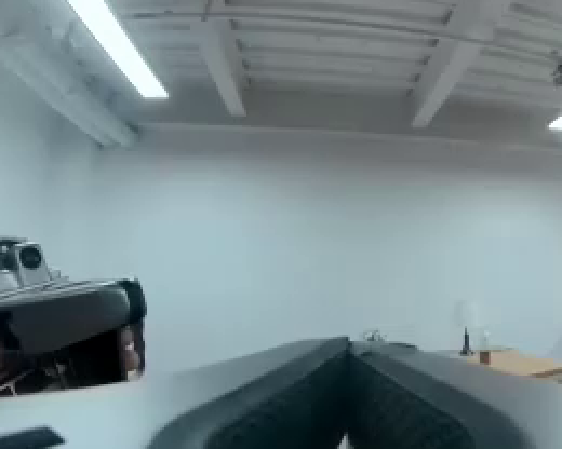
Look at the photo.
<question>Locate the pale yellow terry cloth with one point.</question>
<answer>Not in frame</answer>
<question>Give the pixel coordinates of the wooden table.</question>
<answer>(530, 368)</answer>
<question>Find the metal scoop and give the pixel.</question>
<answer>Metal scoop not found</answer>
